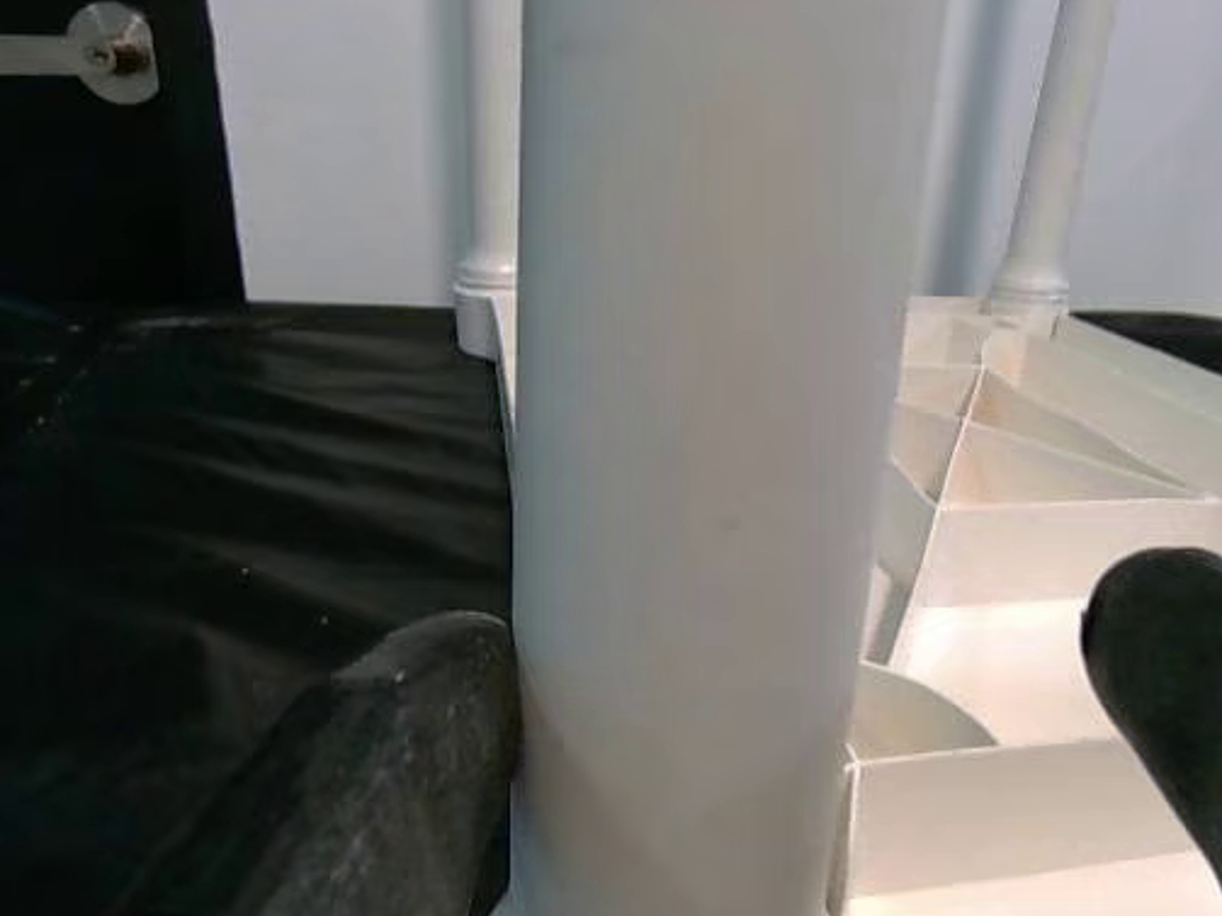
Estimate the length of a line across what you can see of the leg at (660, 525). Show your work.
Physical span ≈ 3.3 cm
Opposite edges: (515, 514), (871, 543)
Span in pixels = √((871 − 515)² + (543 − 514)²) = 357 px
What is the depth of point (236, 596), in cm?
31.1
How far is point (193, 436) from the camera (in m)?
0.437
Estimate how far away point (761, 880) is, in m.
0.096
